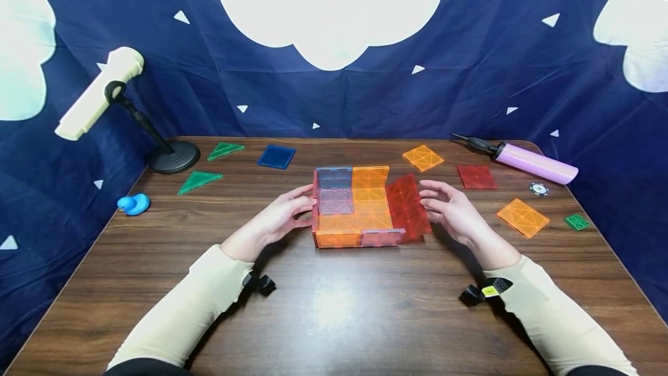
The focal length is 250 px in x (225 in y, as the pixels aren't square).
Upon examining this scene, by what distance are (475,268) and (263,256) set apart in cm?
39.1

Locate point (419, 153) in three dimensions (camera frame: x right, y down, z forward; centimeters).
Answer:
(19.9, -9.6, 63.2)

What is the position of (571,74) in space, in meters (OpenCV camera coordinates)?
(0.486, -0.264, 0.520)

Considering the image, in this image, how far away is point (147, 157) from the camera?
1.963 ft

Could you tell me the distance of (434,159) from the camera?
0.626 metres

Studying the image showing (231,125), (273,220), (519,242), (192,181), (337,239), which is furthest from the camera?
(231,125)

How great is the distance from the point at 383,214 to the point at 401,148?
0.227m

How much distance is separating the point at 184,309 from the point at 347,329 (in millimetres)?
239

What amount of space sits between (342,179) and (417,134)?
278 millimetres

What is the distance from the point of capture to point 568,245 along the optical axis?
1.605 ft

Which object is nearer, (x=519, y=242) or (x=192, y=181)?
(x=519, y=242)

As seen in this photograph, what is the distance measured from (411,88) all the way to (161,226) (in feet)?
2.023

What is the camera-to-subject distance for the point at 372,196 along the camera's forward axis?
0.549m

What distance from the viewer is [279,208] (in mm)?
398

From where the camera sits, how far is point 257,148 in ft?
2.111

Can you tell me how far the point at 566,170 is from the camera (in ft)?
1.810

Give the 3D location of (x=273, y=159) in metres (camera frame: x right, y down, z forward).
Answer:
(-0.174, -0.076, 0.614)

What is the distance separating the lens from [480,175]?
0.591 metres

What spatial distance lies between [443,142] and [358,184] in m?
0.296

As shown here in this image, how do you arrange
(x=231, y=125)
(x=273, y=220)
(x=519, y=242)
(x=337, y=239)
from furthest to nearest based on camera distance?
(x=231, y=125) → (x=519, y=242) → (x=337, y=239) → (x=273, y=220)

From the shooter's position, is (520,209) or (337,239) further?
(520,209)

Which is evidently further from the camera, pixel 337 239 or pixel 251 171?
pixel 251 171

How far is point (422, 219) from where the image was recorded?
46.0 cm
